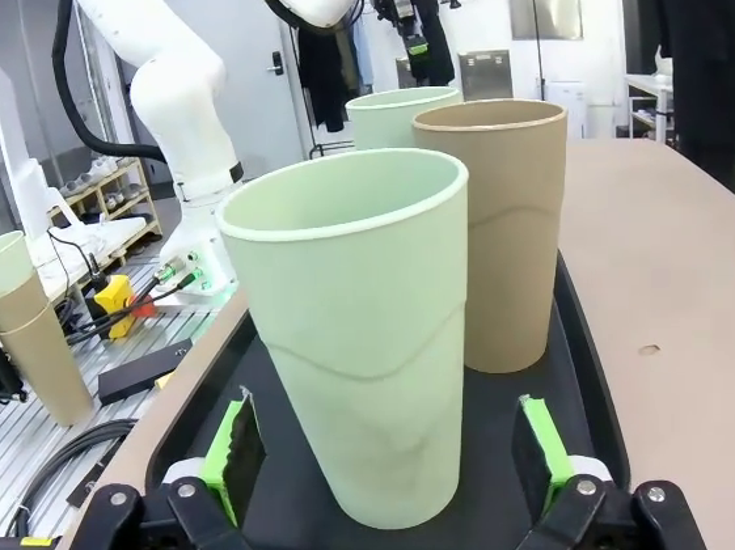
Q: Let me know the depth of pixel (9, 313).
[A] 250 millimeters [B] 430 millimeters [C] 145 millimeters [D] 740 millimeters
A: [B] 430 millimeters
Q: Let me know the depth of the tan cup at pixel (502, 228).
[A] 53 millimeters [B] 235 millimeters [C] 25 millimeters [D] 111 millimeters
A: [B] 235 millimeters
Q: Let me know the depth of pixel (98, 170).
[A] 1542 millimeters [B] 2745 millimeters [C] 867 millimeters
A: [B] 2745 millimeters
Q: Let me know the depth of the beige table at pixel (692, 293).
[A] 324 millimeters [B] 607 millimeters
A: [A] 324 millimeters
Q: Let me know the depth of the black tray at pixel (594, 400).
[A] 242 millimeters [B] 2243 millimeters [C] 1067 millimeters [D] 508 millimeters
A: [A] 242 millimeters
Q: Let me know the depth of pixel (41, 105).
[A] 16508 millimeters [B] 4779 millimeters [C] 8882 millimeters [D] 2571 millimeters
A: [D] 2571 millimeters
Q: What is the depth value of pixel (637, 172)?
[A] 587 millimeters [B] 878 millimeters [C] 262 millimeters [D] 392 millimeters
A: [A] 587 millimeters
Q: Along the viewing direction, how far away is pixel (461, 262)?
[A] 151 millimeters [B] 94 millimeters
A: [A] 151 millimeters
